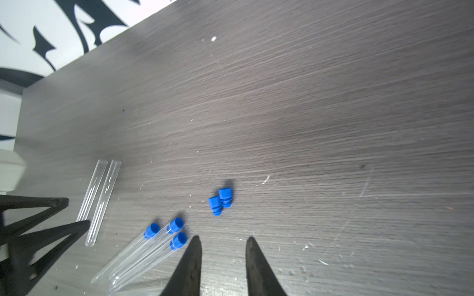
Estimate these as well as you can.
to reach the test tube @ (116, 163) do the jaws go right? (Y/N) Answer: N
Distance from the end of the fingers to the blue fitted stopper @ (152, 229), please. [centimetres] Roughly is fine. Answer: about 19 cm
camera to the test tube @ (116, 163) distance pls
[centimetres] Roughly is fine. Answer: about 32 cm
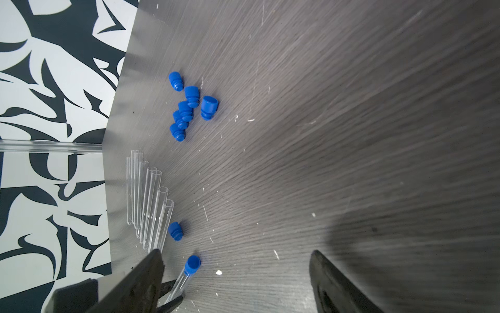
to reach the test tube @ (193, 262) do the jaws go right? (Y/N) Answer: N
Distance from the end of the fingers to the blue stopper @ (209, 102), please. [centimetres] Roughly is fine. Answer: about 13 cm
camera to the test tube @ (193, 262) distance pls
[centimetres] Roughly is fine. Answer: about 20 cm
